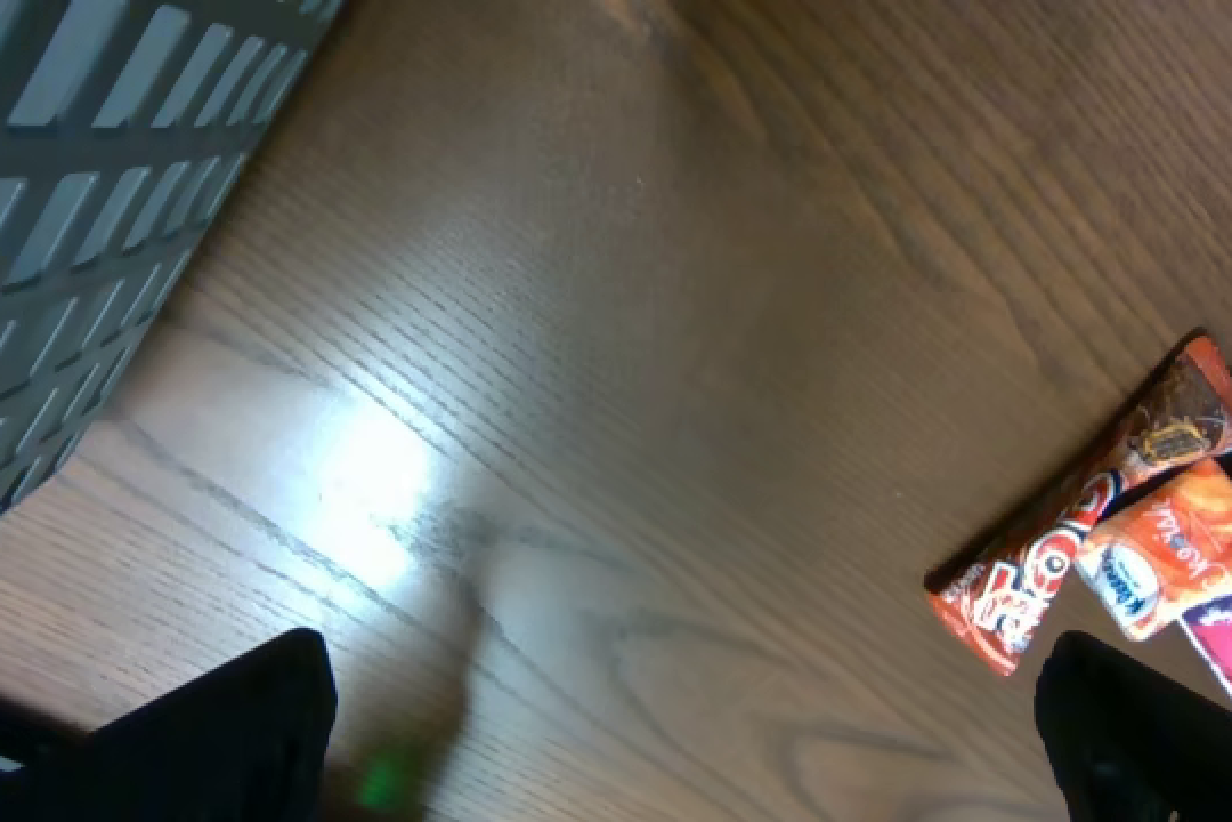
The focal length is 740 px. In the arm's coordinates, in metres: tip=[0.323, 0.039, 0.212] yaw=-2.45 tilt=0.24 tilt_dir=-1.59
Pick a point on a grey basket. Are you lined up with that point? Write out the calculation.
Grey basket: pixel (85, 186)
Going straight down, the gripper lands at: (596, 346)
Error right in the image ≈ -0.106 m
Error up in the image ≈ 0.060 m
Image right, in the arm's axes = (cos(yaw), sin(yaw)) = (cos(-2.45), sin(-2.45)) = (-0.770, -0.638)
Image up, in the arm's axes = (-sin(yaw), cos(yaw)) = (0.638, -0.770)
Move = error right × image right + error up × image up = -0.106 × (-0.770, -0.638) + 0.060 × (0.638, -0.770) = (0.120, 0.021) m
Target = tip + move = (0.323, 0.039) + (0.120, 0.021) = (0.443, 0.060) m
Length of the move = √(0.120² + 0.021²) = 0.122 m
Lined up (within 0.02 m)? 0.122 ≥ 0.02, so no
